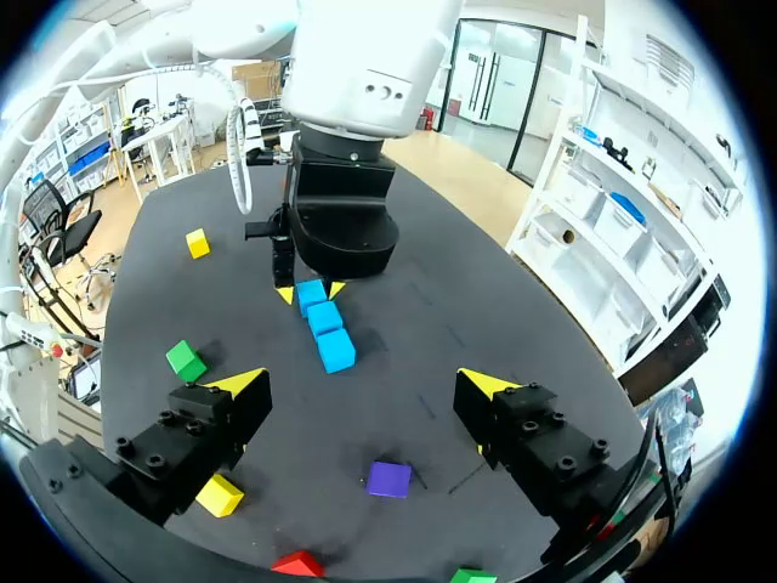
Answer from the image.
How broad is the small blue cube at 335,346 in inches? Leave out the unit. 1.3
Based on this photo, what's the distance between the small purple cube at 390,479 and the yellow cube at 196,239 in inches? Leave out the unit. 15.5
Estimate the camera's range to the yellow cube at 196,239. (in inches) Leave out the unit. 12.7
Looking at this photo, is the small blue cube at 335,346 or the small purple cube at 390,479 farther from where the picture was taken? small blue cube
